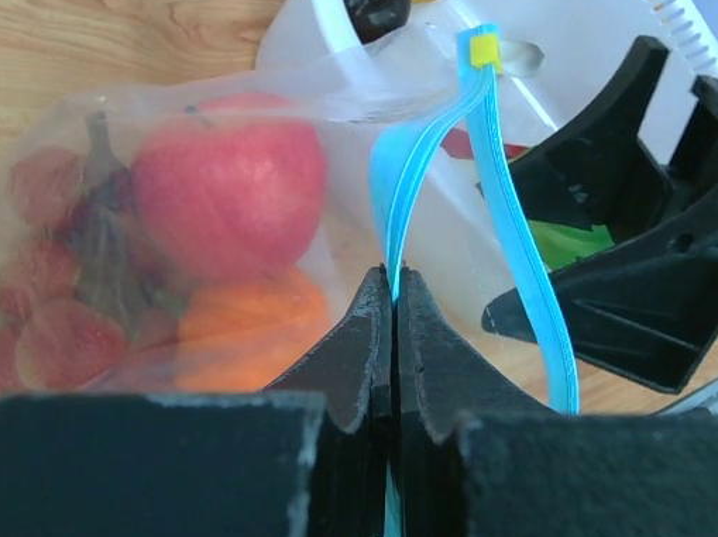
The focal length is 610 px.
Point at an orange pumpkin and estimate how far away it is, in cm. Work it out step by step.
Position in the image: (256, 322)
Endpoints: (177, 347), (330, 318)
Span in pixels = sqrt((330 - 177)^2 + (347 - 318)^2) = 156 px
Actual span: about 6.2 cm
Distance from the camera = focal length * actual span / span in pixels = 610 * 6.2 / 156 = 24.2 cm
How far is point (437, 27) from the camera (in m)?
0.50
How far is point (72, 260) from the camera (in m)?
0.26
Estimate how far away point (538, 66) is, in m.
0.54
